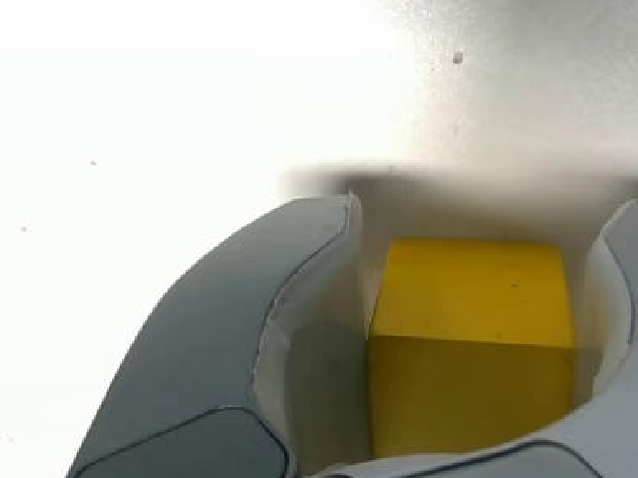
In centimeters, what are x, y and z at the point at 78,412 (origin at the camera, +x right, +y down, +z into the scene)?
(-8.0, 5.8, 21.6)

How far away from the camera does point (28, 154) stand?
16.9 centimetres

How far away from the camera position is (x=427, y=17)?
0.426 ft

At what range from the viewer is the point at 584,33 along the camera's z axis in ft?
0.407

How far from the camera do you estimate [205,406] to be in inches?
2.99

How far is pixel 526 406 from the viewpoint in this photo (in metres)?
0.119

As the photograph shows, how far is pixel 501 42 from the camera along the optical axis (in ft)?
0.422

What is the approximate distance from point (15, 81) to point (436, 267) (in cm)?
11.0

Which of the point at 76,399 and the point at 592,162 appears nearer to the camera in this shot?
the point at 592,162

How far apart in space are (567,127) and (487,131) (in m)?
0.017

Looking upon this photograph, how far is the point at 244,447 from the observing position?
0.070 metres

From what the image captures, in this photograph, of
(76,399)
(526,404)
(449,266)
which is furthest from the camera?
(76,399)

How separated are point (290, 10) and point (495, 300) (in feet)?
0.240

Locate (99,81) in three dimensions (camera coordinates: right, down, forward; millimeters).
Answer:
(-51, -37, 155)

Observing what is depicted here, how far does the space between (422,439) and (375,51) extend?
80 millimetres

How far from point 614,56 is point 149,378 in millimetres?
105

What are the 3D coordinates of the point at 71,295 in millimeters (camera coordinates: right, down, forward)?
(-72, 17, 190)

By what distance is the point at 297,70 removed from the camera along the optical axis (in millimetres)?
142

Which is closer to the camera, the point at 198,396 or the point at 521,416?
the point at 198,396

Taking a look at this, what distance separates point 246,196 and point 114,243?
0.139ft

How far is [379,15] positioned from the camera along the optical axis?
13.2 centimetres

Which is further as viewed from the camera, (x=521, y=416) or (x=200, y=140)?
(x=200, y=140)

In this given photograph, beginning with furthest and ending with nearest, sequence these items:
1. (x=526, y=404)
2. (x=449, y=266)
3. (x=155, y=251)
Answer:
(x=155, y=251) > (x=449, y=266) > (x=526, y=404)
